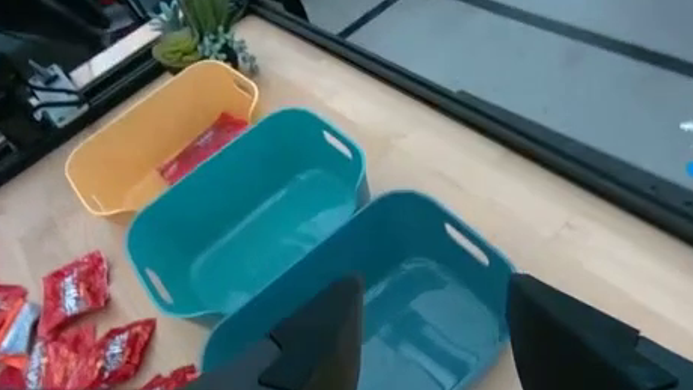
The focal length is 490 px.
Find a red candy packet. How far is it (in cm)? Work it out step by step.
Location: (220, 127)
Edge pixels: (165, 180), (235, 119)
Size in pixels = √((235 − 165)² + (180 − 119)²) = 93 px
Physical size ≈ 11.0 cm
Depth = focal length × physical size ÷ size in pixels = 490 × 11.0 ÷ 93 = 58.0 cm
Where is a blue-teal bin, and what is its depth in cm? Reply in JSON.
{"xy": [231, 226], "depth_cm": 49.5}
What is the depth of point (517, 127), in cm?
47.3
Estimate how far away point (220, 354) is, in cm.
34.1
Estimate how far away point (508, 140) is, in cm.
47.5
